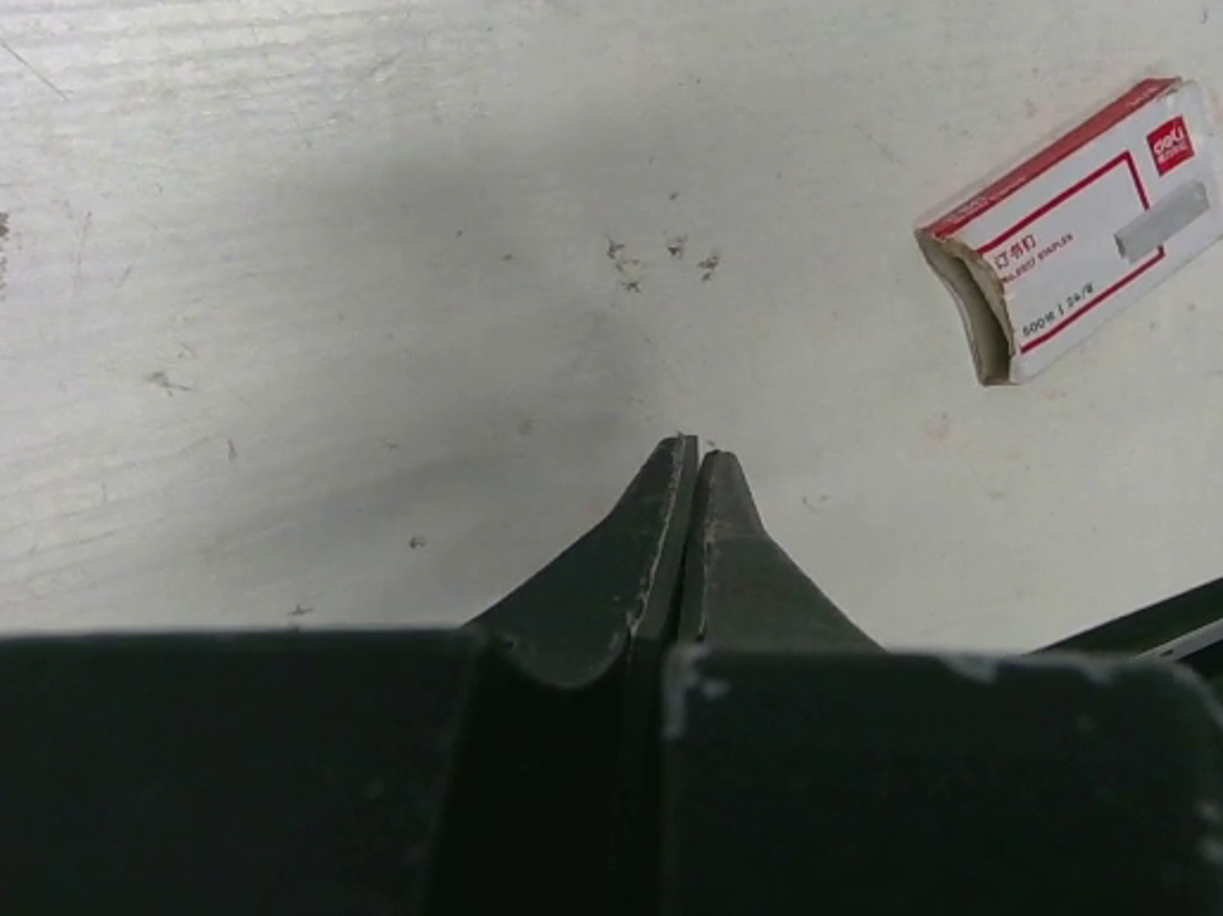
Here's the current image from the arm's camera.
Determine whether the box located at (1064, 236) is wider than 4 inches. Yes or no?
no
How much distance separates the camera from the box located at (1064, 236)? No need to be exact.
~8 inches
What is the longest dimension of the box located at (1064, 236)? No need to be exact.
~3 inches
